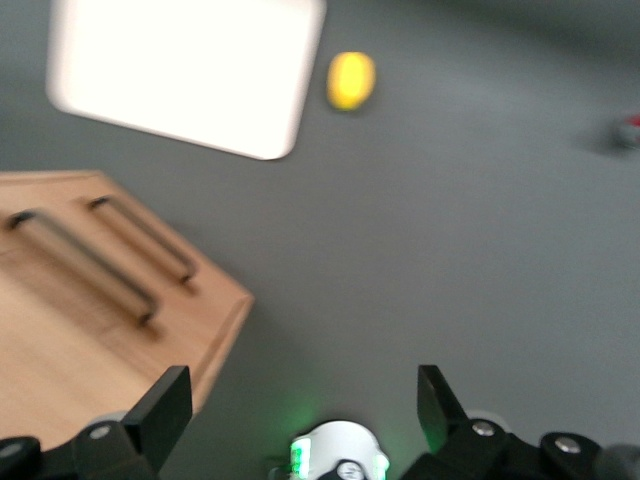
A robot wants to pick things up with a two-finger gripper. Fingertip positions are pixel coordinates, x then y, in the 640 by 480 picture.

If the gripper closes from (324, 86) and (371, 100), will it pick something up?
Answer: Yes

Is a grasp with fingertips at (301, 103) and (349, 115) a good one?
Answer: No

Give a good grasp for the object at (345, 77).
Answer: [[328, 83], [372, 84]]

